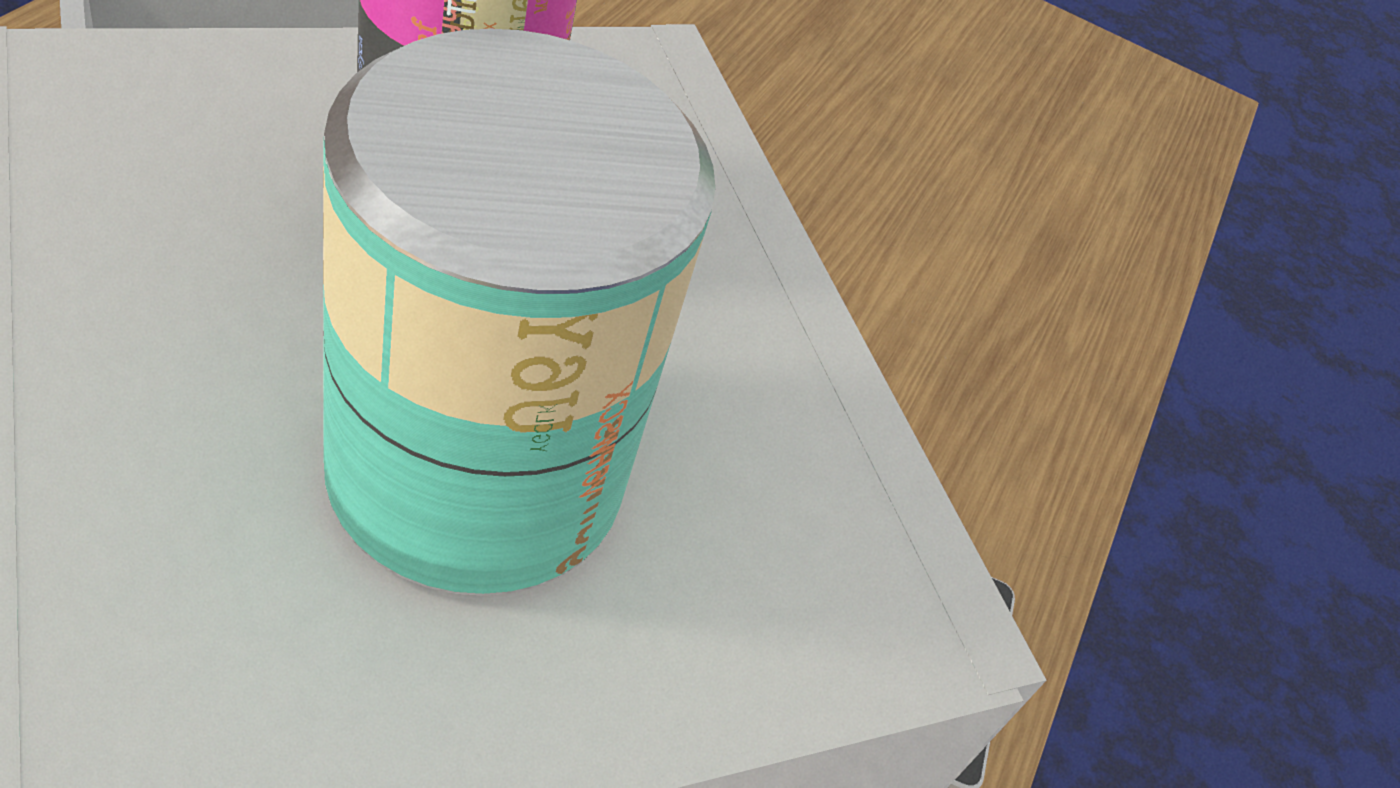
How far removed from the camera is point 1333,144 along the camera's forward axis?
9.833ft

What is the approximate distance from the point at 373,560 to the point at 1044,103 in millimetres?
990

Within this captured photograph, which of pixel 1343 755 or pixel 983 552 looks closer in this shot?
pixel 983 552

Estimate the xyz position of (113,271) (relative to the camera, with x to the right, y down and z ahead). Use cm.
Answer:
(-15.6, -3.3, 33.1)

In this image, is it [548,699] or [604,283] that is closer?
[604,283]

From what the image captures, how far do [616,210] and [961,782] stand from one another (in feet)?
1.744

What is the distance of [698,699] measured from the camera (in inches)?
11.39

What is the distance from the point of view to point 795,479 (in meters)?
0.338

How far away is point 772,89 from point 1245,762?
1.304m

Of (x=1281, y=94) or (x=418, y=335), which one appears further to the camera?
(x=1281, y=94)

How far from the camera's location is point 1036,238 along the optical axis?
1012 millimetres

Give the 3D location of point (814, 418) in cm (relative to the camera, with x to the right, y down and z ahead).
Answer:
(3.3, 0.7, 35.4)

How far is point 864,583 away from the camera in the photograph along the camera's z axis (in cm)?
32.1

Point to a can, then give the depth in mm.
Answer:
(498,299), 215 mm

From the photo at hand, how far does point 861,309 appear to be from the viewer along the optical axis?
2.985 ft

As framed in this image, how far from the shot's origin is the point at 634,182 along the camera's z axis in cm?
23.2

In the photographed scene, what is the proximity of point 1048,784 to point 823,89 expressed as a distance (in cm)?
107.9

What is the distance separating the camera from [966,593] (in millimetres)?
326
